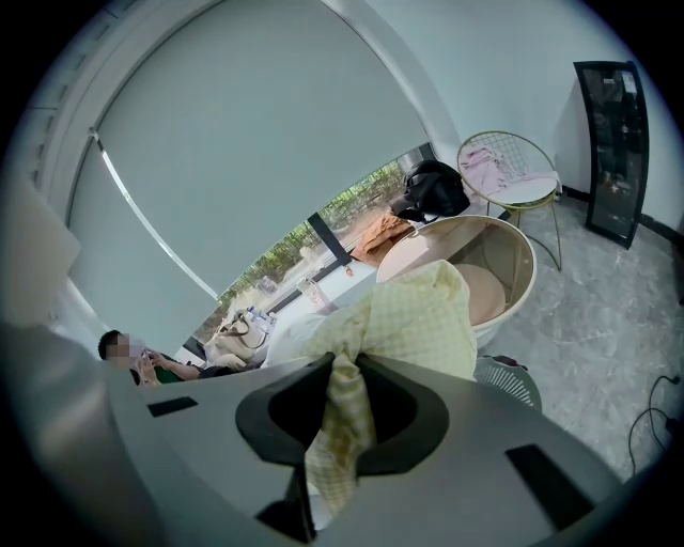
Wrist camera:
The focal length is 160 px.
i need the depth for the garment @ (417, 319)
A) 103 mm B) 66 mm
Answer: A
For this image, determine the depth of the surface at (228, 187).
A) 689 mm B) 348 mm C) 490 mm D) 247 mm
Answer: A
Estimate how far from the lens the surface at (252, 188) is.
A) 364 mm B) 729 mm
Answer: B
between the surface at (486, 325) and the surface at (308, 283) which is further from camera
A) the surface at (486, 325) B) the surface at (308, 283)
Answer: B
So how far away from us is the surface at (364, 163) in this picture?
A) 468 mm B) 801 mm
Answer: B
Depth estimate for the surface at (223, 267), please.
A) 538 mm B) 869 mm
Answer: B
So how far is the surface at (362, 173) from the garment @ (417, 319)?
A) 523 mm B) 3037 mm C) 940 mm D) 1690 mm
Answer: C
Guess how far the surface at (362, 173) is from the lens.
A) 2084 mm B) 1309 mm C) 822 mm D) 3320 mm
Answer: C
